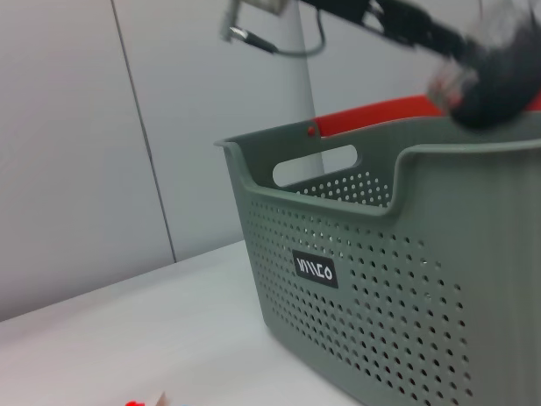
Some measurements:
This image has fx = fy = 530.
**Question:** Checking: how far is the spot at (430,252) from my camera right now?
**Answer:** 10.8 inches.

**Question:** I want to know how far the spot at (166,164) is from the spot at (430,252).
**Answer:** 24.1 inches.

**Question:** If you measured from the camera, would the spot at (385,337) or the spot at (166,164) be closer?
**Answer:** The spot at (385,337).

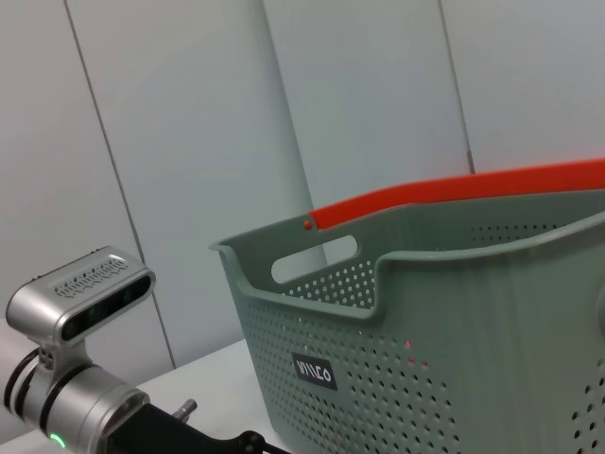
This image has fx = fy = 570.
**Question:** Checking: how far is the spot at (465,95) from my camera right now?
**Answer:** 21.7 inches.

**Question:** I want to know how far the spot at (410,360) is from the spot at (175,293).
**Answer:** 23.9 inches.

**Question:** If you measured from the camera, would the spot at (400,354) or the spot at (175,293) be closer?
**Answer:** The spot at (400,354).

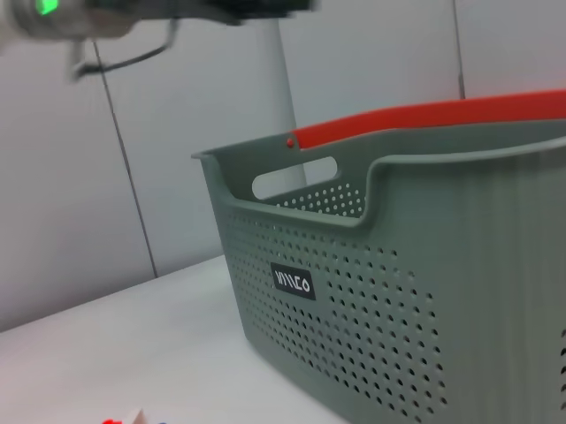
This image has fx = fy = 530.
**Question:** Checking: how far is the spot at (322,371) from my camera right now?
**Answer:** 15.1 inches.

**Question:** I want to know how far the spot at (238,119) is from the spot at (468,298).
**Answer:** 26.2 inches.

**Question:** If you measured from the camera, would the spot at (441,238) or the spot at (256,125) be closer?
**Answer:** The spot at (441,238).

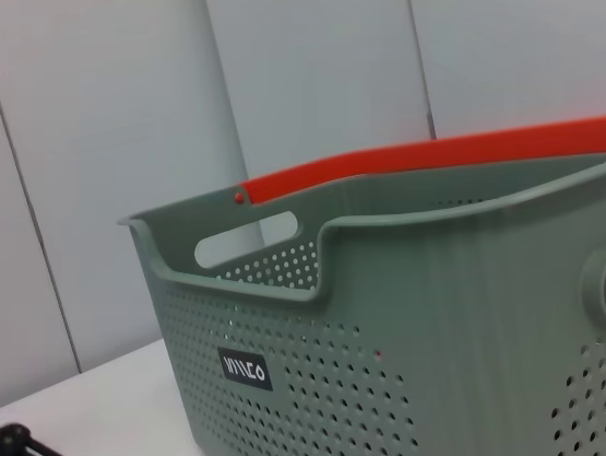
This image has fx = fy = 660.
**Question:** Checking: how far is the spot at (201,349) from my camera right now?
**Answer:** 17.3 inches.

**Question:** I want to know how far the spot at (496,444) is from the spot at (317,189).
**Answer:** 15.1 inches.

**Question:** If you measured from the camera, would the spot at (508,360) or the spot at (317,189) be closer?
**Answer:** The spot at (508,360).

